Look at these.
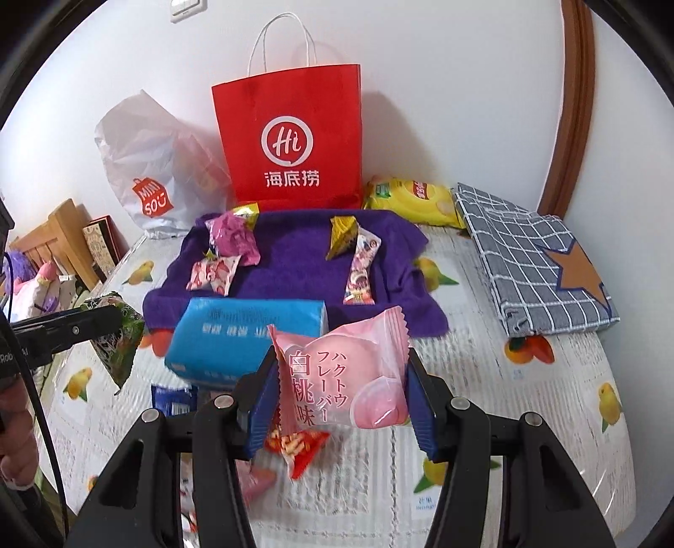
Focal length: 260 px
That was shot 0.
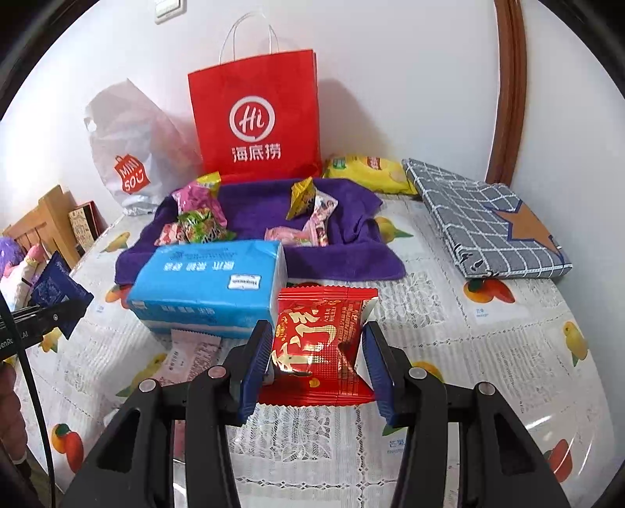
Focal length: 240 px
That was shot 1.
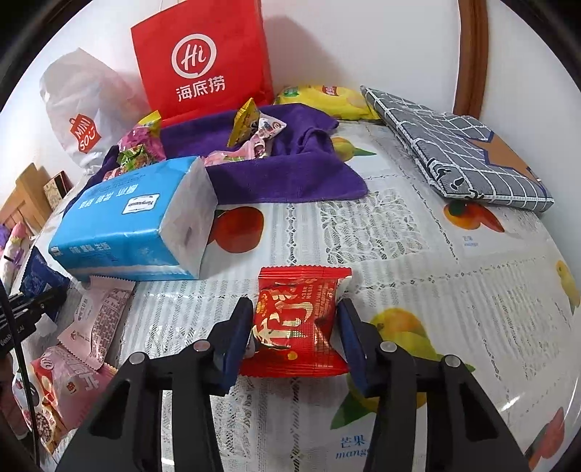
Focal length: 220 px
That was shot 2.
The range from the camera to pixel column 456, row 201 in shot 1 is 15 inches.
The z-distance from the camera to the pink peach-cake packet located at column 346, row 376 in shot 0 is 4 inches.
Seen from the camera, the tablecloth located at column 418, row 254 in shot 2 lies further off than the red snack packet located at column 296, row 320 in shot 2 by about 2 inches.
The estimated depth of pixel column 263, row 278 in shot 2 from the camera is 5 inches.
